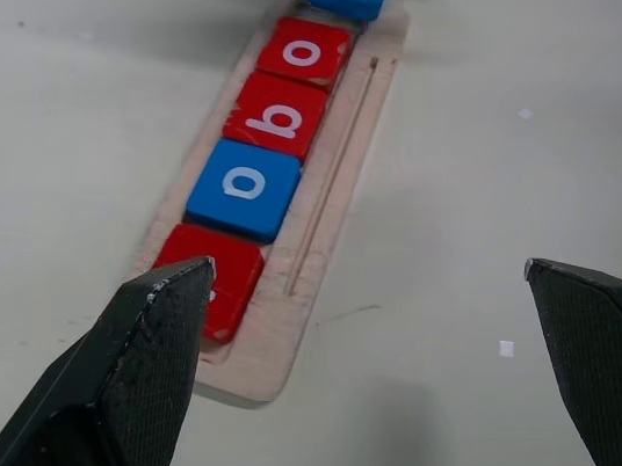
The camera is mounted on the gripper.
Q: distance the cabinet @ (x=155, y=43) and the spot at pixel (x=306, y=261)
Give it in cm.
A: cabinet not visible
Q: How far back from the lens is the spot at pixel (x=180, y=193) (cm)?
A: 16.1 cm
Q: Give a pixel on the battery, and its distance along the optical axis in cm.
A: not found
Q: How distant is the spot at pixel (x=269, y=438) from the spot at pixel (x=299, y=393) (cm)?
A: 1.5 cm
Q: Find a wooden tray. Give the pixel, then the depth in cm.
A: (x=340, y=147), 16.8 cm
